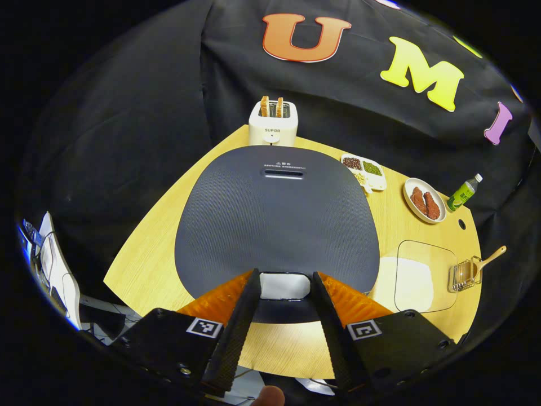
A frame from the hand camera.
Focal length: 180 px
As far as I can tell, the rice cooker near <276, 220> is 173 mm from the camera.
In this image, the depth of the pale button near <285, 286> is roughly 137 mm.
As far as I can tell, the rice tray near <412, 282> is 261 mm from the camera.
Measured from the camera, pixel <163, 268> is 291 mm away.
The camera's distance to pixel <233, 128> comes out to 745 mm.
